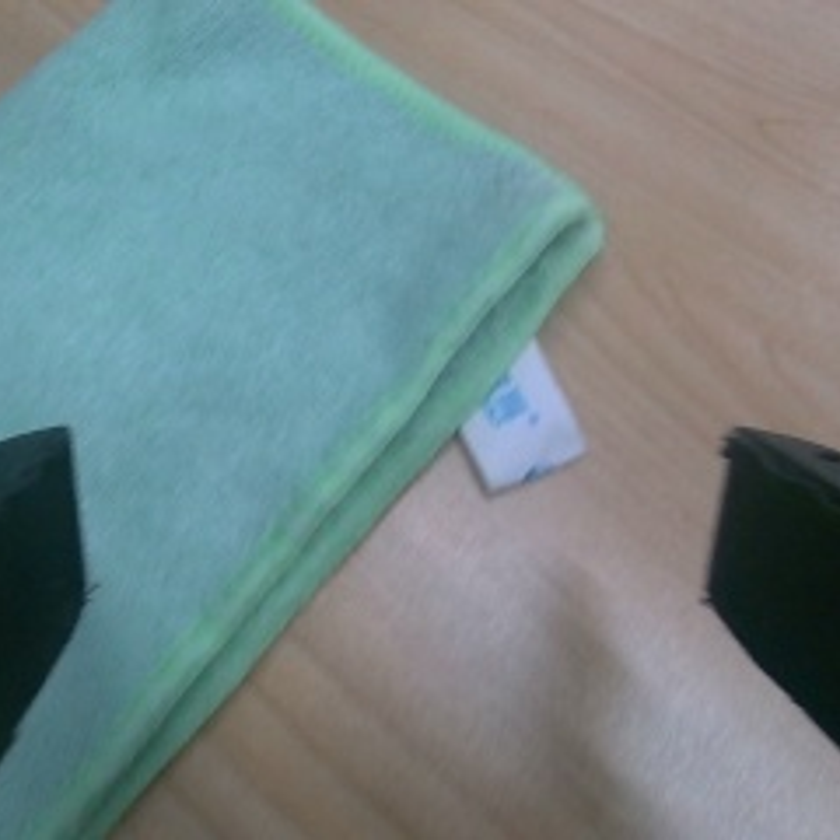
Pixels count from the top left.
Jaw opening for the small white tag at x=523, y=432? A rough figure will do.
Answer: About 0.02 m
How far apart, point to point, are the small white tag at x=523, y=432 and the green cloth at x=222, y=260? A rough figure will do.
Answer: About 0.07 m
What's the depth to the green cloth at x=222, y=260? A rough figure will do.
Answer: About 0.15 m
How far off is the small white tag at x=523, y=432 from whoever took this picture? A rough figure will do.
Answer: About 0.14 m
